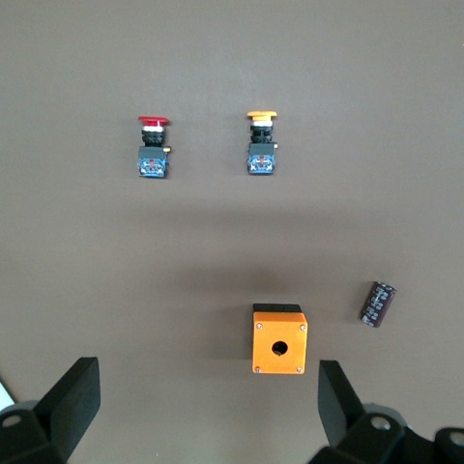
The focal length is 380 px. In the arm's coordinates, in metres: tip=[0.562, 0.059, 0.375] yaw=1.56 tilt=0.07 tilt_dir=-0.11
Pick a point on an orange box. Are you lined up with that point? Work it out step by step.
Orange box: at (277, 341)
Where the gripper would land: (228, 227)
Offset right in the picture ≈ 0.067 m
Offset up in the picture ≈ -0.155 m
Picture right, in the arm's axes = (cos(yaw), sin(yaw)) = (cos(1.56), sin(1.56)) = (0.011, 1.000)
Picture up, in the arm's axes = (-sin(yaw), cos(yaw)) = (-1.000, 0.011)
Move = offset right × picture right + offset up × picture up = 0.067 × (0.011, 1.000) + (-0.155) × (-1.000, 0.011) = (0.156, 0.065) m
Target = tip + move = (0.562, 0.059) + (0.156, 0.065) = (0.718, 0.124) m
Length of the move = √(0.156² + 0.065²) = 0.169 m
Lined up (within 0.02 m)? 0.169 ≥ 0.02, so no
